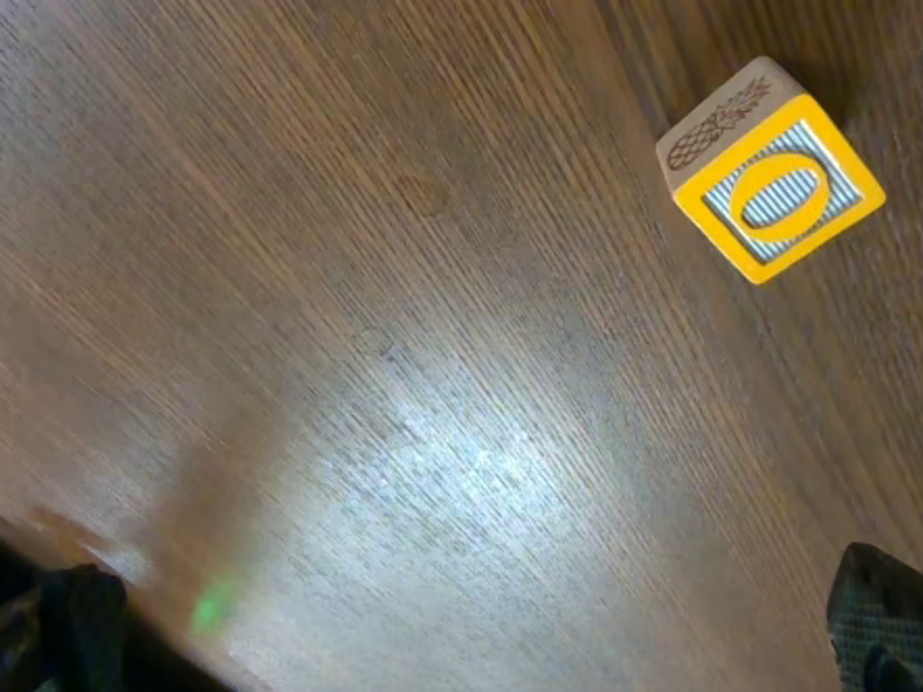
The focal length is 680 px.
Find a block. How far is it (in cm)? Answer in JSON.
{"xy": [771, 182], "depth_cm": 13.2}
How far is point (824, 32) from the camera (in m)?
0.141
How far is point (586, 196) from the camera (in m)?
0.170
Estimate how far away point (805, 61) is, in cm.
14.5
